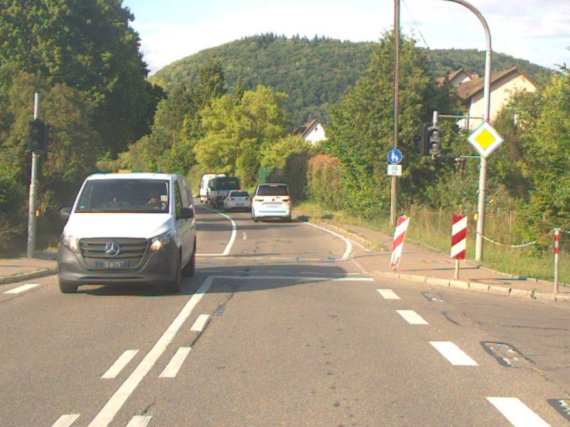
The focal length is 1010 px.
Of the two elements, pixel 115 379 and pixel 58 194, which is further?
pixel 58 194

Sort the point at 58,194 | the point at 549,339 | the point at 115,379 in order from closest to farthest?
the point at 115,379, the point at 549,339, the point at 58,194

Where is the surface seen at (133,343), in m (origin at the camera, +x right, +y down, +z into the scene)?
(-1.58, 1.29, 10.54)

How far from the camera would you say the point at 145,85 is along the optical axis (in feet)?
212

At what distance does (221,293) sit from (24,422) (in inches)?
353

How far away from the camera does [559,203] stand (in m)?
24.4

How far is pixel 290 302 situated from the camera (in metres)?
14.5

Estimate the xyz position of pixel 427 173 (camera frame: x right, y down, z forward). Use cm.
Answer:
(637, -171, 4507)

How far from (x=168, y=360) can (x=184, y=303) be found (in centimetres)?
507

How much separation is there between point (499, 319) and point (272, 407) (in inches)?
254

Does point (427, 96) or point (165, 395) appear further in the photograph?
point (427, 96)

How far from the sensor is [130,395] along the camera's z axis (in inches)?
307

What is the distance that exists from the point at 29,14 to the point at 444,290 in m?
47.8

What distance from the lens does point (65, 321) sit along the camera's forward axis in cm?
1245

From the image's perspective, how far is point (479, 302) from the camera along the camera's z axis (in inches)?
601

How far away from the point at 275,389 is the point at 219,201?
226 feet

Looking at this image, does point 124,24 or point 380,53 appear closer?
point 380,53

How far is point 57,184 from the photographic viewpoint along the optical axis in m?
39.9

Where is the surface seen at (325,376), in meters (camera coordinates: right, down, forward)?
(0.35, 1.33, 8.70)

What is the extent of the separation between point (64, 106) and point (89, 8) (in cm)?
2475

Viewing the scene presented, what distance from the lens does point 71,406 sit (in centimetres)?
741

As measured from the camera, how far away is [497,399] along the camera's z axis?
7671 millimetres

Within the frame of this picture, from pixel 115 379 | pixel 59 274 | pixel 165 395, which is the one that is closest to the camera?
pixel 165 395
